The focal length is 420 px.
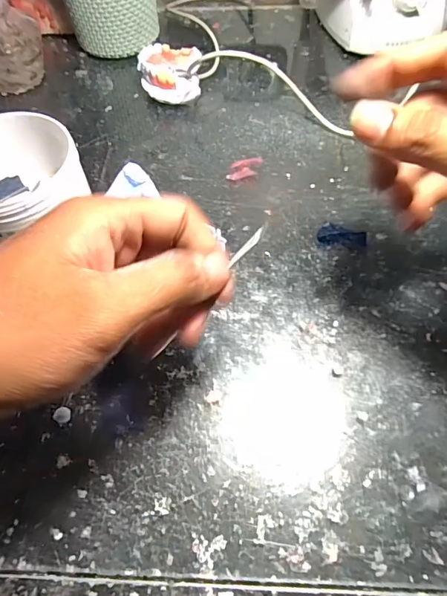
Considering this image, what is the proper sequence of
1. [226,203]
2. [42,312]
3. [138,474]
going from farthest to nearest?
[226,203], [138,474], [42,312]

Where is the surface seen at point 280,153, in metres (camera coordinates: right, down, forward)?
(0.049, -0.124, 0.359)

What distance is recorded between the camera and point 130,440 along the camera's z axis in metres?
0.234

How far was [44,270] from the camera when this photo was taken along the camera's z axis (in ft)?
0.471

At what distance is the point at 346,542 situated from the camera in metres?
0.207

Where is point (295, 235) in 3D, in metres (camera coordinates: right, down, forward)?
(0.053, -0.046, 0.309)

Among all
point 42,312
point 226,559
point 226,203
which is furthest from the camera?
point 226,203

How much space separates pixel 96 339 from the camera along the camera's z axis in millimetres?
140

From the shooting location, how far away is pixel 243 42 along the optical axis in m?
0.457

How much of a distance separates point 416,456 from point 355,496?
0.041 m

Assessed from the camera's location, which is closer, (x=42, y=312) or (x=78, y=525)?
(x=42, y=312)

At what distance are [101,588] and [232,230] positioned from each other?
0.230 m

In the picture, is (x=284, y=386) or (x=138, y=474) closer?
(x=138, y=474)

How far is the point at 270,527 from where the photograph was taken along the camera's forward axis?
0.211m

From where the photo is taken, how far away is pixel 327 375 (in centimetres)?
25.2

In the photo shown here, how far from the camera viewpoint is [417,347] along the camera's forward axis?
0.850 feet

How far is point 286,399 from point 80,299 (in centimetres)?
14.7

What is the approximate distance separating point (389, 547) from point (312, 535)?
37 millimetres

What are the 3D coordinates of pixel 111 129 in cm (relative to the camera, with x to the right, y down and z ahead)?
(-10.2, -15.3, 38.2)

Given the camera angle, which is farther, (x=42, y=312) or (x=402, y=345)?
(x=402, y=345)

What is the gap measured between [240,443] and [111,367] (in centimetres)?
8.8

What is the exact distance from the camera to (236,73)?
42.6 centimetres

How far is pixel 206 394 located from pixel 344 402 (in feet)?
0.262
